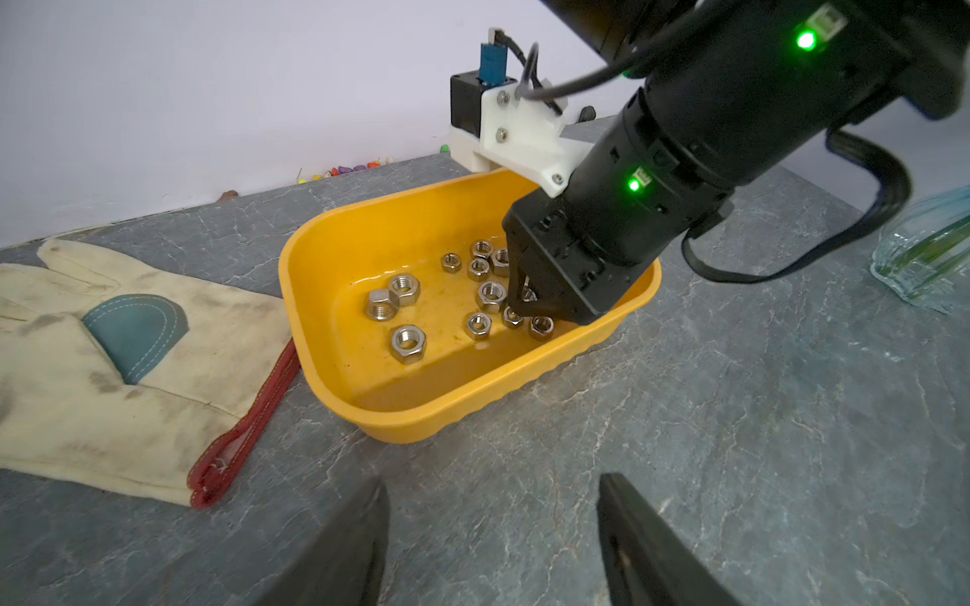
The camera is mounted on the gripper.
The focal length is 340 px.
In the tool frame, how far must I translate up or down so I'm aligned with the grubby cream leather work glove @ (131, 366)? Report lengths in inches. Down 1.9 in.
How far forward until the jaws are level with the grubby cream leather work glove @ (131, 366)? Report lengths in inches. 4.6 in.
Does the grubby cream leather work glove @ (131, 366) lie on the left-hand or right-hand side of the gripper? Left.
